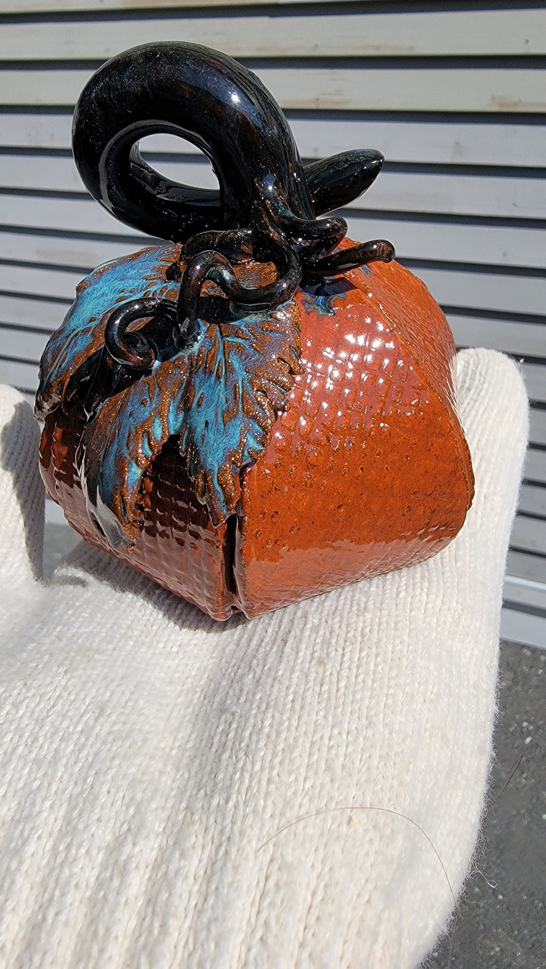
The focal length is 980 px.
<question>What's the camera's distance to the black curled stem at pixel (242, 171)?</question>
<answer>20.7 centimetres</answer>
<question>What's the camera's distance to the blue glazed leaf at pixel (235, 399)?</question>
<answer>19.8 centimetres</answer>
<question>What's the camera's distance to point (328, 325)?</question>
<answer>21.0 centimetres</answer>
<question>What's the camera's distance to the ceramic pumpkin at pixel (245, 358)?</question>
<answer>20.0 centimetres</answer>
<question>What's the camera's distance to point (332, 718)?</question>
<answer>20.7 centimetres</answer>
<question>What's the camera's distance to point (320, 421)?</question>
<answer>20.7 centimetres</answer>
